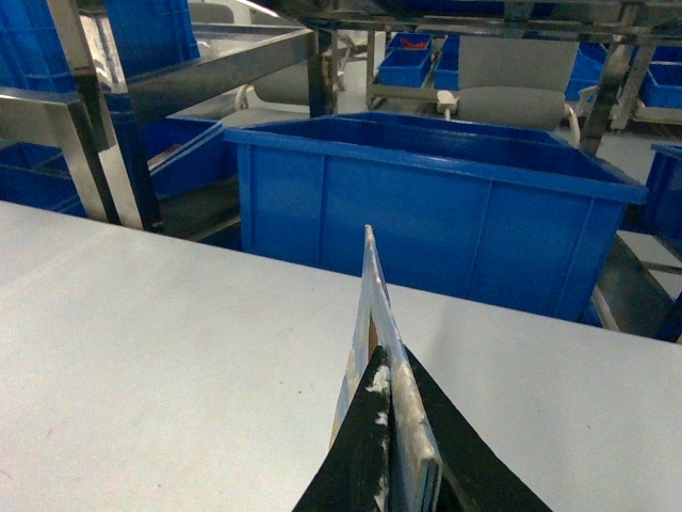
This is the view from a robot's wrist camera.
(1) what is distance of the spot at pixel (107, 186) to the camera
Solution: 571 mm
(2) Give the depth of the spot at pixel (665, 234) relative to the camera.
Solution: 849 mm
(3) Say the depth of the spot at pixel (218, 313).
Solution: 429 mm
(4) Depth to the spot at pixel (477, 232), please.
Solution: 474 mm
